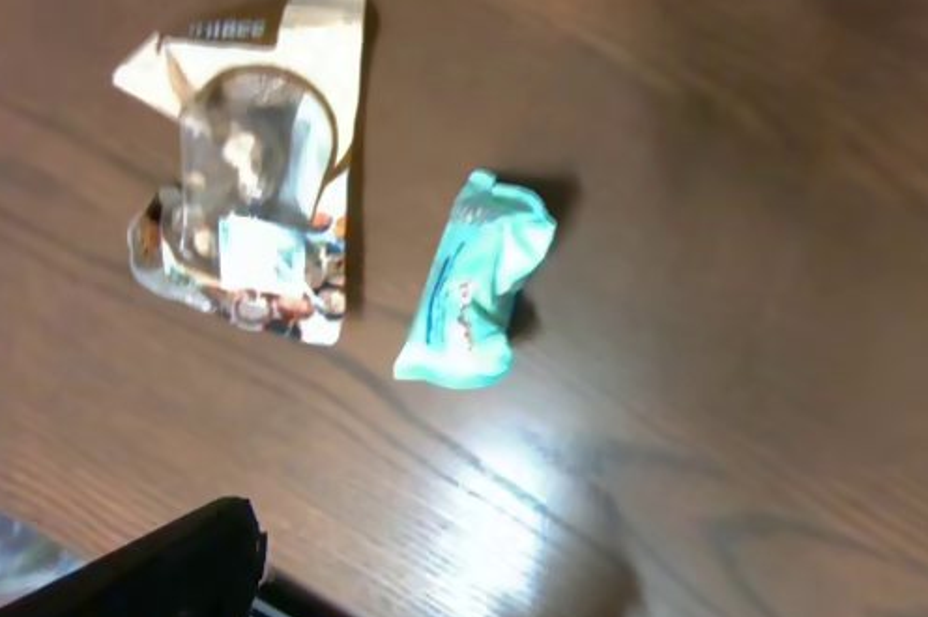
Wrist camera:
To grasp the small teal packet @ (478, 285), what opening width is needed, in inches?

I'd say 2.0 in.

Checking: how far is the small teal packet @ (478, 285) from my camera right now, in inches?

Roughly 12.5 in.

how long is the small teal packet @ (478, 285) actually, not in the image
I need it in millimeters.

121 mm.

